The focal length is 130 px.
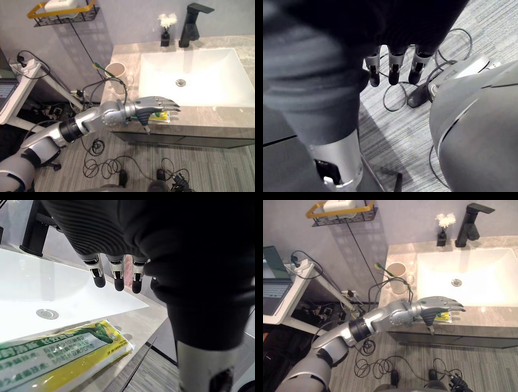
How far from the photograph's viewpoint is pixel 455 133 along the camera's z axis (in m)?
0.10

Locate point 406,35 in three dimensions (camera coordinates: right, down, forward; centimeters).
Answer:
(0.9, -3.4, 7.5)

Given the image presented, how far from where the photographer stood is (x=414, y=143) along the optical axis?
0.59 m

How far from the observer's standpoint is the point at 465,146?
0.292 ft

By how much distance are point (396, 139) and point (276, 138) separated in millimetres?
467

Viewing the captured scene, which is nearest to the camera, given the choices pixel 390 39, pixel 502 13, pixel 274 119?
pixel 390 39

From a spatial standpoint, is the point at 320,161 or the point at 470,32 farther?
the point at 470,32

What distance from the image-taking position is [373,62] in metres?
0.15

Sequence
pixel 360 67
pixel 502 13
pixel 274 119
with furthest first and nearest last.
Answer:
pixel 502 13 > pixel 274 119 > pixel 360 67

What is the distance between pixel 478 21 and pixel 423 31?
597 millimetres

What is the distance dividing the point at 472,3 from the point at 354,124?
0.67 m

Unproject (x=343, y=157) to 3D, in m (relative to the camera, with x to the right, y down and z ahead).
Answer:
(-0.024, 0.031, 0.063)

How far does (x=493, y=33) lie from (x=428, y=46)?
58.3 cm

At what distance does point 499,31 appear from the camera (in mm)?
506

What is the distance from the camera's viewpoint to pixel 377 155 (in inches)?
24.66

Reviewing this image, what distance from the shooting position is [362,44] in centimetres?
5.1

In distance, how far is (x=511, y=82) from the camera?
9.6 cm

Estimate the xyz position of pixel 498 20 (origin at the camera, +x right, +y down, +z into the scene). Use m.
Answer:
(0.402, -0.279, 0.504)

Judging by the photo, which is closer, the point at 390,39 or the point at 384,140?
the point at 390,39

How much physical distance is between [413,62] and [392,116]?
18.60 inches

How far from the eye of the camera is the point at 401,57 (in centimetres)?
15.0

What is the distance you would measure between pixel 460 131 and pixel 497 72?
77 mm

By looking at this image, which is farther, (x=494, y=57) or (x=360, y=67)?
(x=494, y=57)
